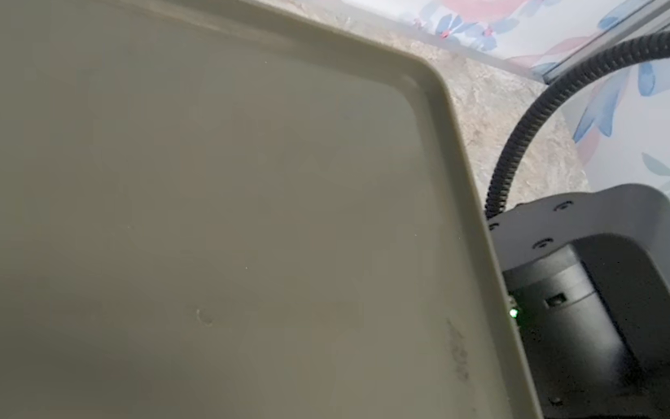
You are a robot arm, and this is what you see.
camera range to the point at (483,334) (inches) ... 7.8
depth reading for the point at (146,128) (inches) ... 5.6
distance the point at (483,334) to the point at (418,158) (inches) ... 2.4
range to the point at (521,390) (inches) ... 7.6
est. distance the point at (664,346) to the point at (521,390) (inches) ... 1.6
range to the point at (146,390) (inches) ... 4.5
depth at the point at (664,346) (inches) ... 7.8
